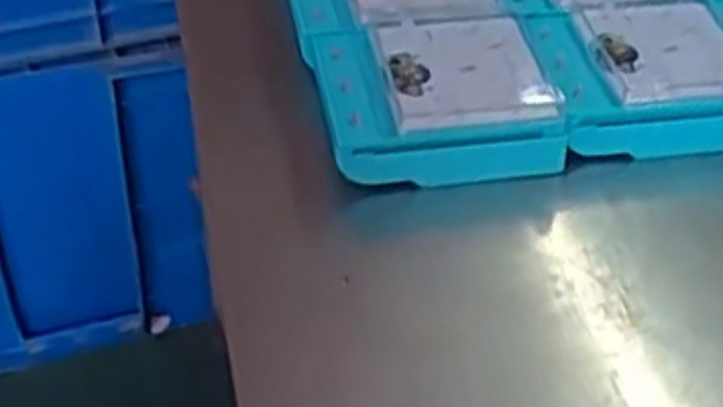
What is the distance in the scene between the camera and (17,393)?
4.932 ft

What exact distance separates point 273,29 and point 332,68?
0.61 m

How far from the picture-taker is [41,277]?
1485 mm

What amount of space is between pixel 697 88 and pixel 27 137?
0.97 m

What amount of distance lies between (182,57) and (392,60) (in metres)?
0.80

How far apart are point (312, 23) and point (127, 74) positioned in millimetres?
758

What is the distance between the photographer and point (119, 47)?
1332mm

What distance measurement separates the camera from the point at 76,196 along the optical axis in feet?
4.70

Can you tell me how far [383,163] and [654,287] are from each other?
0.14 metres

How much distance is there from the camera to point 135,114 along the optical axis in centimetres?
135.7

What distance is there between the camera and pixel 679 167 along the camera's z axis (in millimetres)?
587

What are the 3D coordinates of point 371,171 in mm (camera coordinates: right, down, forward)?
(6, -15, 559)

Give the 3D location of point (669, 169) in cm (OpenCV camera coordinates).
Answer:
(16.1, -1.8, 58.9)

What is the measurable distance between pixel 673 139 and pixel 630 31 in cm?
7.3

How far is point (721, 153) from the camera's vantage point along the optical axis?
0.59m

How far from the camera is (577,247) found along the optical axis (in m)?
0.52

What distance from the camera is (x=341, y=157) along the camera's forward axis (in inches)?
21.74

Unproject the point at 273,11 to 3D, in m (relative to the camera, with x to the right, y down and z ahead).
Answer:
(-0.087, -0.195, 1.184)
